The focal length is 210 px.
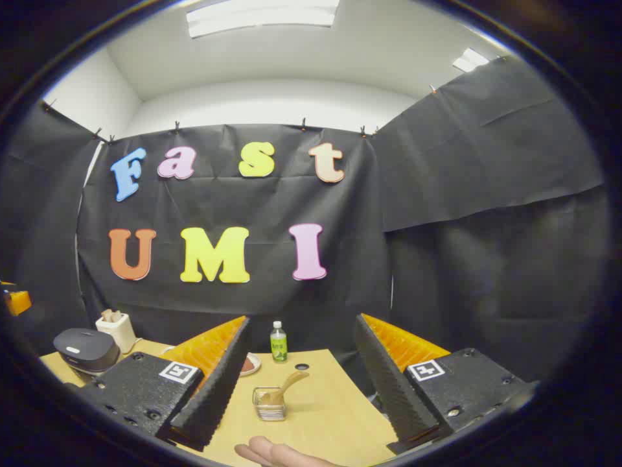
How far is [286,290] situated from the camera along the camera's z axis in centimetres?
98.6

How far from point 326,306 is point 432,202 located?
0.768 metres

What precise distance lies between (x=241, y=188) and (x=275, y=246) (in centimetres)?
39.6

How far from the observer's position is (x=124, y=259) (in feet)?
2.567

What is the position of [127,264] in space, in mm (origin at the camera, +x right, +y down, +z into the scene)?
(-977, 188, 788)

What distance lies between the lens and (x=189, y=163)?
3.253ft

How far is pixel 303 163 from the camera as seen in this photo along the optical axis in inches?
45.18

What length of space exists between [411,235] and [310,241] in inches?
20.06

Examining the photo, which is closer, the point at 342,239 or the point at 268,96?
the point at 342,239

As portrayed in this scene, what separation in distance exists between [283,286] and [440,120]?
1211mm

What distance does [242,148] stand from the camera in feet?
3.552

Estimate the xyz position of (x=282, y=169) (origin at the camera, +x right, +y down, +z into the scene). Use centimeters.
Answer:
(-15.5, -41.1, 112.9)

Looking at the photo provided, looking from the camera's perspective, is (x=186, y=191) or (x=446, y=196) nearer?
(x=446, y=196)

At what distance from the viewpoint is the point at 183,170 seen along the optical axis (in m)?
0.976

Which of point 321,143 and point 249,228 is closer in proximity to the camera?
point 249,228

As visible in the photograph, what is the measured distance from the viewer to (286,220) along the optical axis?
3.504 feet

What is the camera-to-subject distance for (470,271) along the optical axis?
2.018 feet

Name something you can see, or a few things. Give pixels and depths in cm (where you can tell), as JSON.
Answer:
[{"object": "clear chopstick holder", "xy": [269, 403]}, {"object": "wooden spoon", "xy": [288, 383], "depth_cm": 37.8}, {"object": "small plate", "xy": [249, 363]}, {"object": "green bottle", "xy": [278, 342], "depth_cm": 70.2}, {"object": "cooker", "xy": [86, 350]}]
